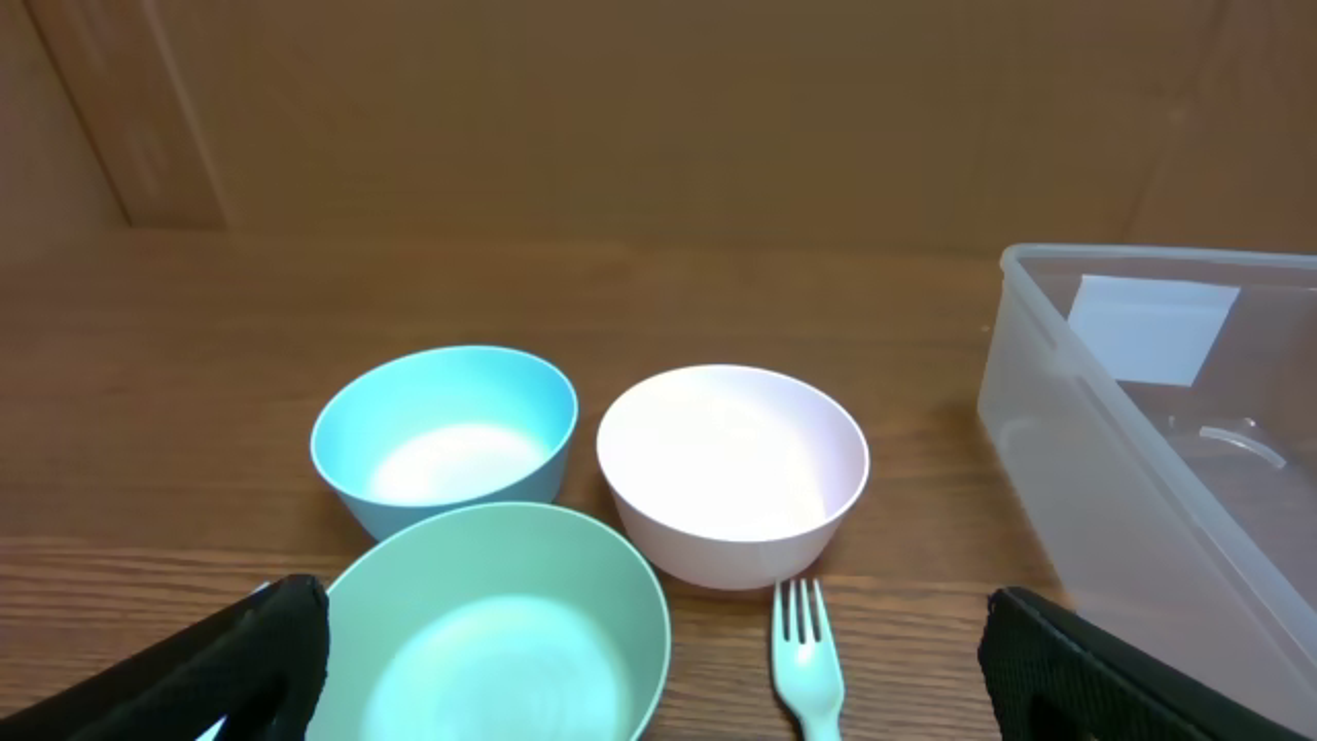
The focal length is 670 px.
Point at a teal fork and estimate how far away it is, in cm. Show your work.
Pixel: (807, 665)
Edges: (772, 660), (838, 660)
Apparent size = 838 - 772 = 66 px
Real size ~ 2.4 cm
Distance = focal length * real size / apparent size = 670 * 2.4 / 66 = 24.4 cm
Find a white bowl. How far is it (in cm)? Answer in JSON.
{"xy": [733, 451], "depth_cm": 34.4}
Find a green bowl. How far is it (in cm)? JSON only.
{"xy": [501, 630], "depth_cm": 26.2}
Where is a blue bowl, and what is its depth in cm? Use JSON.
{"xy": [441, 435], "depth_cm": 36.0}
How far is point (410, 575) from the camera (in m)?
0.252
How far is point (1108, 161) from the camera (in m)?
0.540
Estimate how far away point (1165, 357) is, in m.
0.370
